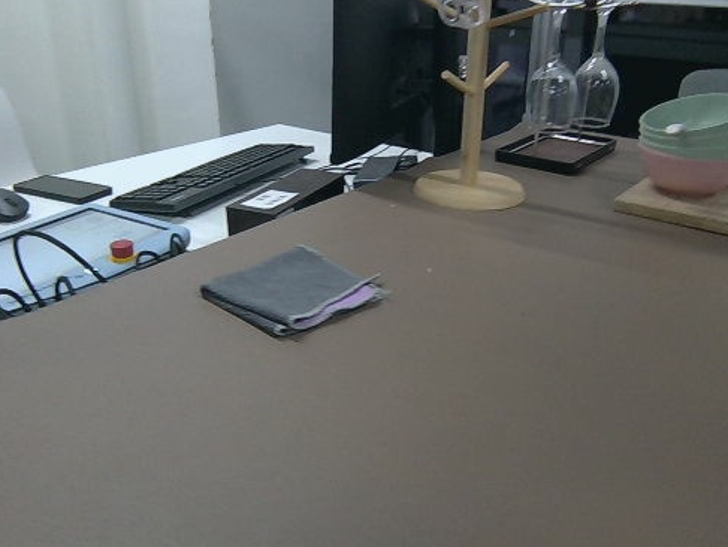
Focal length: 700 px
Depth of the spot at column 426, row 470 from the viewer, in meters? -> Approximately 0.422 meters.
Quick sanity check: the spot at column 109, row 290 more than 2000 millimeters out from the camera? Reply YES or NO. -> NO
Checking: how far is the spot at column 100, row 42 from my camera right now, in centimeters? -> I'd estimate 238.5 centimeters.
